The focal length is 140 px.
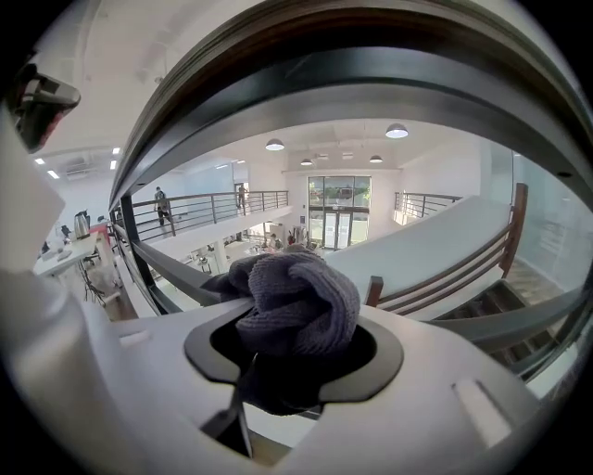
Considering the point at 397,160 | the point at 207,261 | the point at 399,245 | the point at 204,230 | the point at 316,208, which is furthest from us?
the point at 316,208

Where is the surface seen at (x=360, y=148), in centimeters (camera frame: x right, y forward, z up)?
(289.0, 524.6, 364.0)

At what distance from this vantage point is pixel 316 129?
4.414 meters

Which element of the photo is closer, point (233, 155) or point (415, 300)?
point (415, 300)

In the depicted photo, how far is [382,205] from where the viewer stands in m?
5.952

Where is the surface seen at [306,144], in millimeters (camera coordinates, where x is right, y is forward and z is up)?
(516, 5623, 3921)

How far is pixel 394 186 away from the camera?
18.018ft

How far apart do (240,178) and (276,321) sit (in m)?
6.067

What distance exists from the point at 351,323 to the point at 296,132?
602.5 cm

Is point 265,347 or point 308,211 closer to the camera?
point 265,347

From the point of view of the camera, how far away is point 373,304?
140.8cm

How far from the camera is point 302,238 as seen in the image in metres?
7.809

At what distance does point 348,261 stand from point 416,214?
13.320 ft

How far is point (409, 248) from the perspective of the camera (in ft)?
4.189

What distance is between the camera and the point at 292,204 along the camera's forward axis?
757.7 centimetres

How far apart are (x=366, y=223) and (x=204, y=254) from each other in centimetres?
835.6

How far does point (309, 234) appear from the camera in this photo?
7.925m
